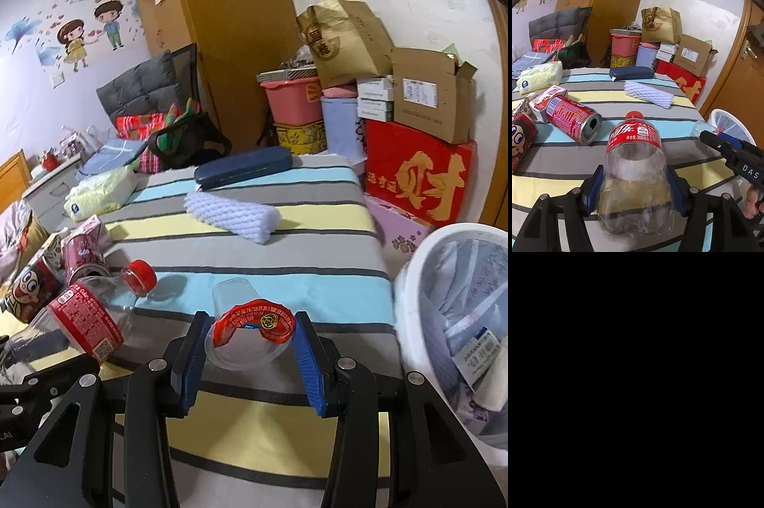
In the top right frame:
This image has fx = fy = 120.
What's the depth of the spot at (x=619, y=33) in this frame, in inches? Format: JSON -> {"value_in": 28.7}
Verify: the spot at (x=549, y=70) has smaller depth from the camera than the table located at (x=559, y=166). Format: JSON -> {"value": false}
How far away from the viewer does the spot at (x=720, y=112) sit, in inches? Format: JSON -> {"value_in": 13.1}
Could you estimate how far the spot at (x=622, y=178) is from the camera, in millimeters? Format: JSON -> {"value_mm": 85}
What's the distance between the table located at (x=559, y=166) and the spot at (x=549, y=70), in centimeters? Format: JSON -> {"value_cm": 25.4}
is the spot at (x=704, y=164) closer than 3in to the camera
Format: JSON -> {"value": false}
